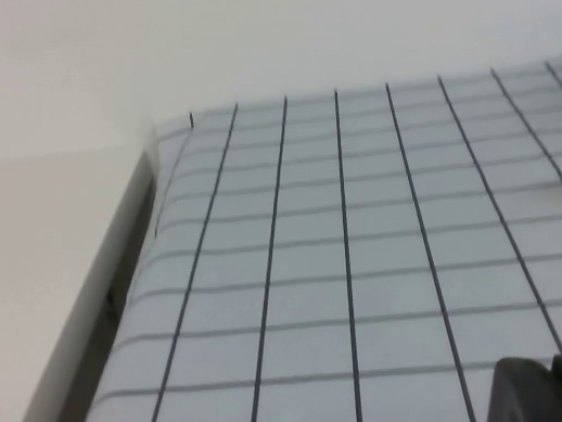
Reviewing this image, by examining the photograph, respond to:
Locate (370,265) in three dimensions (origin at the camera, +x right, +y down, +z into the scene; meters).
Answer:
(0.054, 0.033, 0.395)

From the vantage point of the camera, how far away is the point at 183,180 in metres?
0.544

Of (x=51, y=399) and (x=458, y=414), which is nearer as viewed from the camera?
(x=458, y=414)

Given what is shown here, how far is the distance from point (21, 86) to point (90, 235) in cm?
22.8

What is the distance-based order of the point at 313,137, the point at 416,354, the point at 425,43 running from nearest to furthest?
the point at 416,354
the point at 313,137
the point at 425,43

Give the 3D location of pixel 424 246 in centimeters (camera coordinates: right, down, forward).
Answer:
(8.8, 2.2, 40.4)

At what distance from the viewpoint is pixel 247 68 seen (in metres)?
0.663

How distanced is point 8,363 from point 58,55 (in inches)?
14.06

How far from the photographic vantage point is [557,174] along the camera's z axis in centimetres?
45.7

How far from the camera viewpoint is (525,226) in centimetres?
40.7

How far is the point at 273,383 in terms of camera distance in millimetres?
321

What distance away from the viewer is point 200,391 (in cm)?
32.5

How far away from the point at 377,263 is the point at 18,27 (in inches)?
17.68

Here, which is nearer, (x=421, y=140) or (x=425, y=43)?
(x=421, y=140)

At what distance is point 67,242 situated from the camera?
0.533m

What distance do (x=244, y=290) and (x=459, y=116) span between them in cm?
28.1

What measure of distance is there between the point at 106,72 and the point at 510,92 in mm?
386

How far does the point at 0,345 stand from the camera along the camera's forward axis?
42.4cm

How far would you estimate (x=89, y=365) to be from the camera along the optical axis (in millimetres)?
462

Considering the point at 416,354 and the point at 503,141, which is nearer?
the point at 416,354

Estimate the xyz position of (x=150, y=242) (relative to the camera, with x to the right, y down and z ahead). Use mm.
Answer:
(-94, 23, 474)

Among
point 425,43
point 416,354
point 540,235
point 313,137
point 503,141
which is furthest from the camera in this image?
point 425,43

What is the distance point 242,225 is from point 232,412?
6.97 inches
